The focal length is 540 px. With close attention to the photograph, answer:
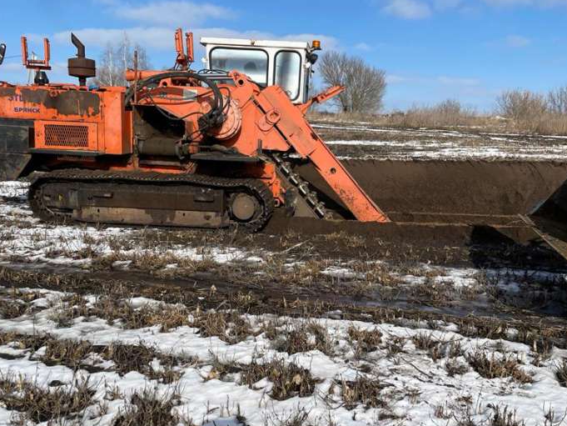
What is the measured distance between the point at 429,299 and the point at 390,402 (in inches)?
73.6

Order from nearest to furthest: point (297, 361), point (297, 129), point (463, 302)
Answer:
point (297, 361)
point (463, 302)
point (297, 129)

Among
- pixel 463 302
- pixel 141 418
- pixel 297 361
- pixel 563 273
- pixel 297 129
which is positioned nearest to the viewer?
pixel 141 418

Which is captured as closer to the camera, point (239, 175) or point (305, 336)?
point (305, 336)

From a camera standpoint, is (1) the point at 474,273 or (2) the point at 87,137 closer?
(1) the point at 474,273

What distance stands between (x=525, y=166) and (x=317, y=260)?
647 cm

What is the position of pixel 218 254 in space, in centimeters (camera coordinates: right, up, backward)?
(-73, -47, -608)

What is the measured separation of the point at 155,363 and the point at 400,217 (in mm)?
5402

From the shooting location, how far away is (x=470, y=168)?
10469 millimetres

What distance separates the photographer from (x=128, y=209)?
23.9 feet

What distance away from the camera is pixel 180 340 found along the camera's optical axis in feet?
12.4

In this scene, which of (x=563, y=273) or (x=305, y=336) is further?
(x=563, y=273)

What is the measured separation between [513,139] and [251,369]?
20513mm

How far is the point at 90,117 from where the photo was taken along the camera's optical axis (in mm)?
7212

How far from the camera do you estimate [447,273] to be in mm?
5451

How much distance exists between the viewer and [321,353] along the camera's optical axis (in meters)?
3.60

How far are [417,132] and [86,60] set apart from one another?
65.5 feet

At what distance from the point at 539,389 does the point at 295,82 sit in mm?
7366

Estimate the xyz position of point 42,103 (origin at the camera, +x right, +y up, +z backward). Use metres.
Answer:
(-3.25, 1.47, -7.26)

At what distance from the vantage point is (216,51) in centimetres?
967

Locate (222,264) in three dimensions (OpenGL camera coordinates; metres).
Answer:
(-0.64, -0.55, -5.68)

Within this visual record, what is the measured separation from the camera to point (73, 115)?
7235 mm

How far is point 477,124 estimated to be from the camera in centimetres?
3166
